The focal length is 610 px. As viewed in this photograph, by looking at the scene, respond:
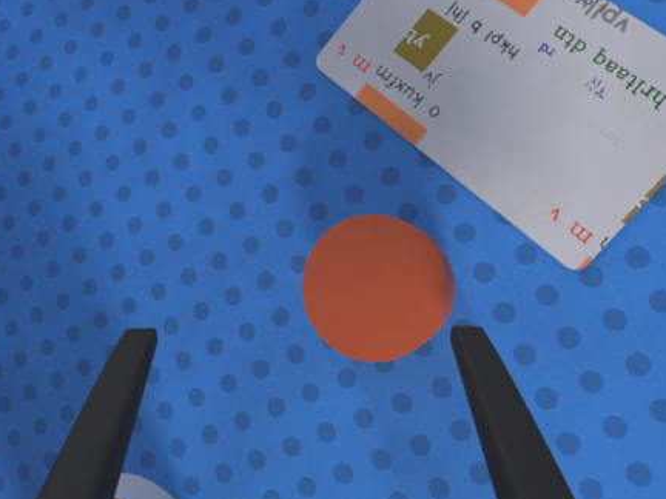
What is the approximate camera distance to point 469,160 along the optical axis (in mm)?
149

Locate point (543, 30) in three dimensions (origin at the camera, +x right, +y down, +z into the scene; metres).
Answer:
(0.051, -0.053, 0.146)

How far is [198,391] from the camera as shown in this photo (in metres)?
0.168

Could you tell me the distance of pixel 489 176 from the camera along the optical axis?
14.8 centimetres

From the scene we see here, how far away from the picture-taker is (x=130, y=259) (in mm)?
176

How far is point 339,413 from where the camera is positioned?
15.7cm

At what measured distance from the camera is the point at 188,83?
0.567 ft

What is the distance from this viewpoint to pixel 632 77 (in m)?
0.140

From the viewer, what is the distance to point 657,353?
138mm

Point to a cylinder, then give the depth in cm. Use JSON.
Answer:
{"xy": [376, 288], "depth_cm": 13.3}

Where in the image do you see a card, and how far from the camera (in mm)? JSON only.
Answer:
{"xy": [524, 83], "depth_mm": 147}

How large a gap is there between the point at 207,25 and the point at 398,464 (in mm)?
131

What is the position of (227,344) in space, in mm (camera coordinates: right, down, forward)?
(-29, 26, 166)
